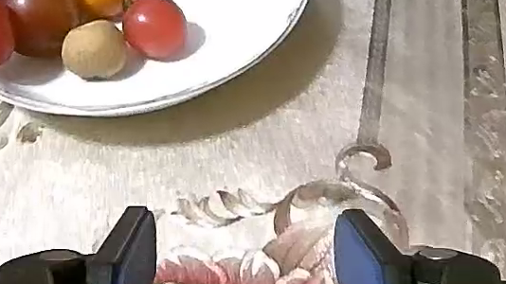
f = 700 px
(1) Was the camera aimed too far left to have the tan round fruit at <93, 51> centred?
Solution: no
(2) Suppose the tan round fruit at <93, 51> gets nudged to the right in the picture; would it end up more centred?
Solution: yes
